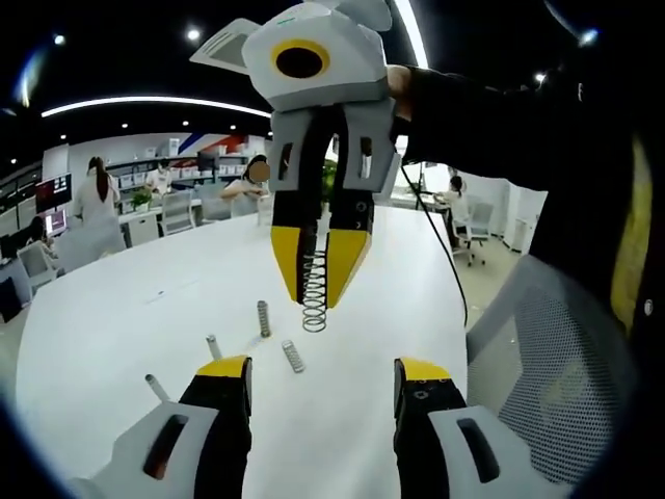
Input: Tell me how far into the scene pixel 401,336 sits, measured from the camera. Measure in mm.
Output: I'd say 305 millimetres.
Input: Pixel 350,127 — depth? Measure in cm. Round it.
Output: 11 centimetres, roughly.
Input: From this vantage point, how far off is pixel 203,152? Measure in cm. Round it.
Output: Roughly 327 centimetres.
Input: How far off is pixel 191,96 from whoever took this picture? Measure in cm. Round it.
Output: Approximately 245 centimetres.
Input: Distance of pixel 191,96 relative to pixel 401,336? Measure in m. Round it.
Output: That's roughly 4.38 metres.
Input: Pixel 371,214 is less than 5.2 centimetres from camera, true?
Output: No.
